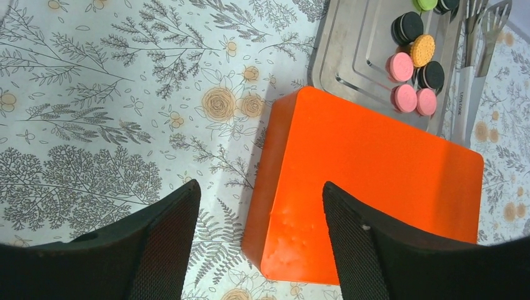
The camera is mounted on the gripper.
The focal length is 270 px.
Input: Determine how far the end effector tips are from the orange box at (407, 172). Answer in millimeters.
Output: 251
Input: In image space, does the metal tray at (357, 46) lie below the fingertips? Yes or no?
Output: No.
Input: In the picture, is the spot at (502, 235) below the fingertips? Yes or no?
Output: Yes.
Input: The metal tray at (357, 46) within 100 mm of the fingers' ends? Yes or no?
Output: No.
